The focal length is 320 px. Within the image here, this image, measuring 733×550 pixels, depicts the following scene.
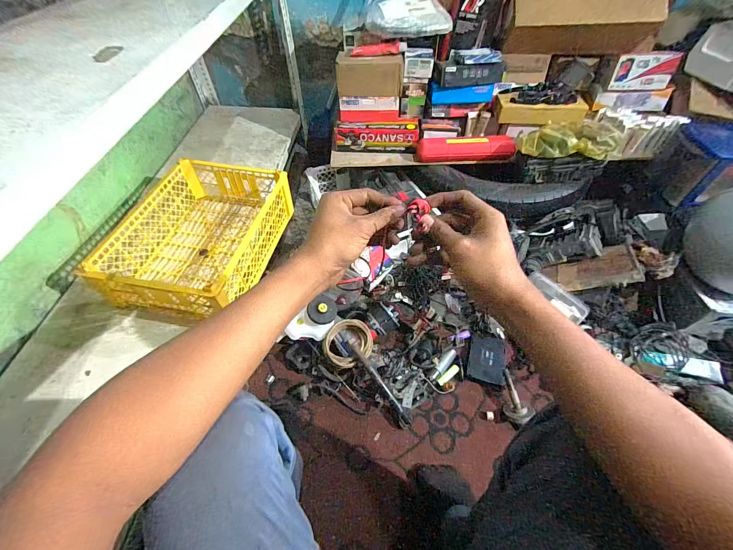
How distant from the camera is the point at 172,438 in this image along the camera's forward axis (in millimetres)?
236

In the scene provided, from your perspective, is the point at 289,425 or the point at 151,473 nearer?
the point at 151,473

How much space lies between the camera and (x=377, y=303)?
2.738ft

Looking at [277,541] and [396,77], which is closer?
[277,541]

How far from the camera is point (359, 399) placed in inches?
30.21

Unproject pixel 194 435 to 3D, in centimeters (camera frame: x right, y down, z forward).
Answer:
(-13.7, 12.8, 25.2)

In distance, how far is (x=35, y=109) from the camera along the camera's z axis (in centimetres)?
40.4

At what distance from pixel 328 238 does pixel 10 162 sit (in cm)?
35.1

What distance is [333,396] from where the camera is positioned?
0.776m

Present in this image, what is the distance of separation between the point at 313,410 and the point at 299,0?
1.274 metres

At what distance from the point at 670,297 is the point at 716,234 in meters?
0.178

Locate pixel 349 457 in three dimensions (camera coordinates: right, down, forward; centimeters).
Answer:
(-3.8, 41.4, 72.1)

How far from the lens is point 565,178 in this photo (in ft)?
2.987

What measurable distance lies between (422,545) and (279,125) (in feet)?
4.355

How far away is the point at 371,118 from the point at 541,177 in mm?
531

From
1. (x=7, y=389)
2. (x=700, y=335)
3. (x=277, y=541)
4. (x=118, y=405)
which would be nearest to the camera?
(x=118, y=405)

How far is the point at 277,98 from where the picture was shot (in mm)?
1314

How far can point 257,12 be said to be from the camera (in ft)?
3.576

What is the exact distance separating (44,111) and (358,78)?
72.3 cm

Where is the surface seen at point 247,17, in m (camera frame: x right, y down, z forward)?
(-0.414, -0.894, 1.104)

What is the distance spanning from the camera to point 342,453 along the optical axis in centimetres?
72.6

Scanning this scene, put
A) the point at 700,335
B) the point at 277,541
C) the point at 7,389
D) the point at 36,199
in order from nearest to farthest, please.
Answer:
1. the point at 277,541
2. the point at 36,199
3. the point at 7,389
4. the point at 700,335
